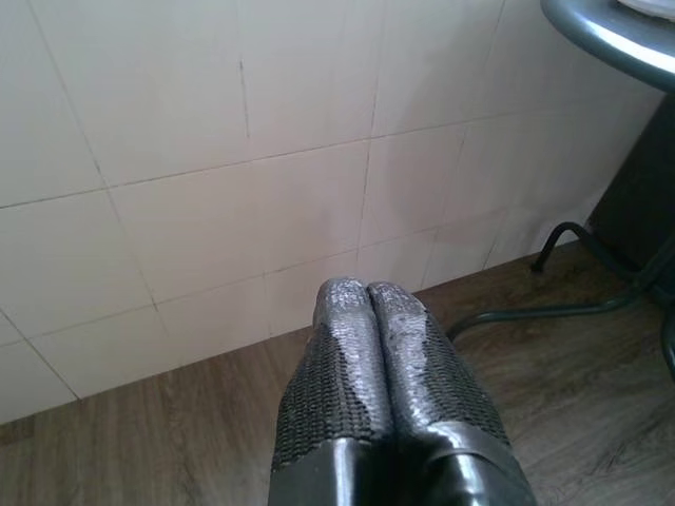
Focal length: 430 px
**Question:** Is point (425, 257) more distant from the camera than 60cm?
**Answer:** Yes

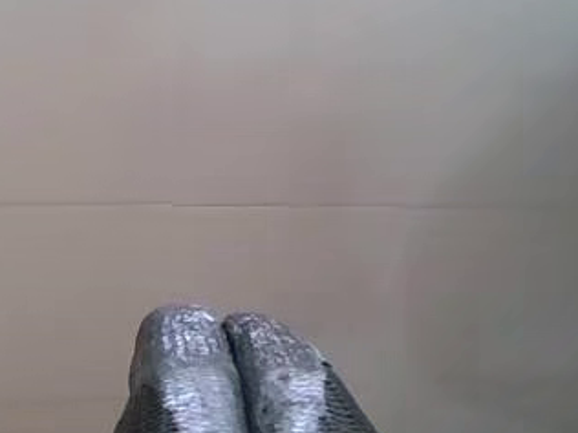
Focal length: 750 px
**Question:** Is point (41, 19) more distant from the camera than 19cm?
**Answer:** Yes

